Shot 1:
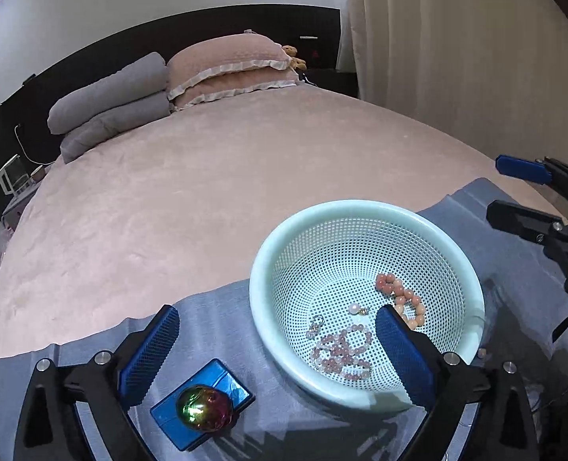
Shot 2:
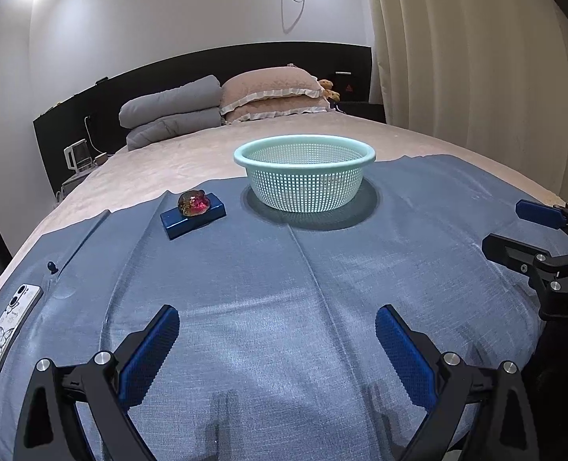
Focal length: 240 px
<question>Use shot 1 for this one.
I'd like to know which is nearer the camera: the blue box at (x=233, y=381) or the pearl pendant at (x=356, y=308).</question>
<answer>The blue box.</answer>
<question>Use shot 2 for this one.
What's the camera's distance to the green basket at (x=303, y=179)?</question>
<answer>27.7 centimetres.</answer>
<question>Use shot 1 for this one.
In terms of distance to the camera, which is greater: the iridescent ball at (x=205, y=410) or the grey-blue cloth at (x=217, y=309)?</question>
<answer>The grey-blue cloth.</answer>
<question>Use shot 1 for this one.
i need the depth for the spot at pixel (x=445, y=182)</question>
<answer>41.4 centimetres.</answer>
